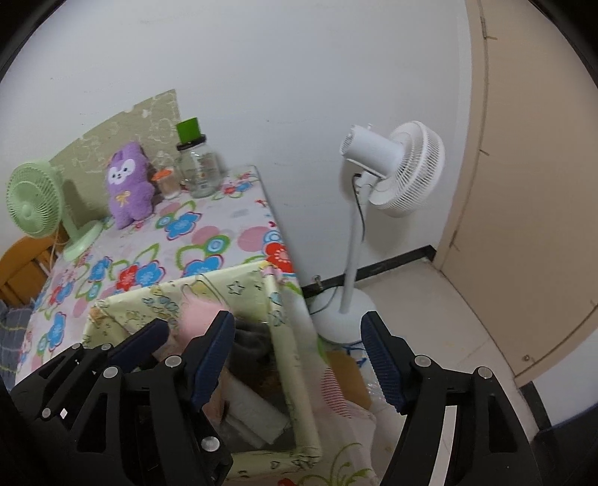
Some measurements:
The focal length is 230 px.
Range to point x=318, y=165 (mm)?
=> Roughly 679 millimetres from the viewpoint.
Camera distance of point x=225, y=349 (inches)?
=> About 3.9 inches from the camera.
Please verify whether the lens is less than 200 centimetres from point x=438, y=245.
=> Yes.
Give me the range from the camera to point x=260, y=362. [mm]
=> Depth: 162 millimetres.
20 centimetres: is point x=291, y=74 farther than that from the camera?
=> Yes.
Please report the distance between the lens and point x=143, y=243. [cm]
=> 39.6 centimetres.
